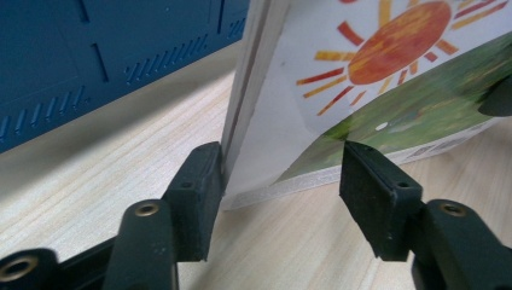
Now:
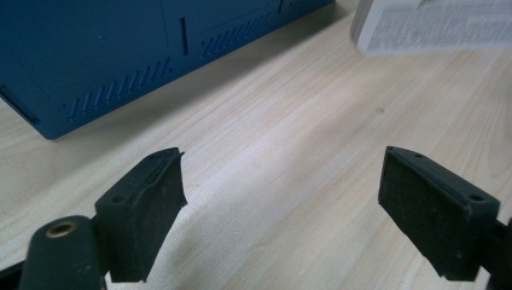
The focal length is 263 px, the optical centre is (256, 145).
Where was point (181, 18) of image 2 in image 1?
[92, 44]
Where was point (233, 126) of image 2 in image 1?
[162, 160]
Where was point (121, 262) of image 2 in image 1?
on the gripper
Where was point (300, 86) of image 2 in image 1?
hidden
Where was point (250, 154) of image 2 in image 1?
hidden
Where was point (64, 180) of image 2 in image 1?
out of view
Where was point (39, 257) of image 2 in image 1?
on the gripper
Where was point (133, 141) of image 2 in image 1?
[37, 185]
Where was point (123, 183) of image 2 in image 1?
on the gripper
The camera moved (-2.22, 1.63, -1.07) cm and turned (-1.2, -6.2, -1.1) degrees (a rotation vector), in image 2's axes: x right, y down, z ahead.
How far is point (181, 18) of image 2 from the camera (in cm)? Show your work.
Match in image 1: (92, 44)
Lens distortion: small
Corrected for the turn = (92, 44) rotated by (1.2, 6.2, 1.1) degrees = (130, 41)
Parallax in x = 130 - 181 = -51 px
Pixels from centre = 130 - 256 = -126 px
Depth = (focal length * move right - pixels from centre * move ahead) / parallax = (263 * (-2.22) - (-126) * (-1.07)) / (-51) = (-583.86 - 134.82) / (-51) = -718.68 / (-51) = 14.1 cm
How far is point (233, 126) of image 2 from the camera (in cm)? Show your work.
Match in image 1: (162, 160)
Lens distortion: small
Corrected for the turn = (162, 160) rotated by (1.2, 6.2, 1.1) degrees = (193, 153)
Parallax in x = 193 - 233 = -40 px
Pixels from centre = 193 - 256 = -63 px
Depth = (focal length * move right - pixels from centre * move ahead) / parallax = (263 * (-2.22) - (-63) * (-1.07)) / (-40) = (-583.86 - 67.41) / (-40) = -651.27 / (-40) = 16.3 cm
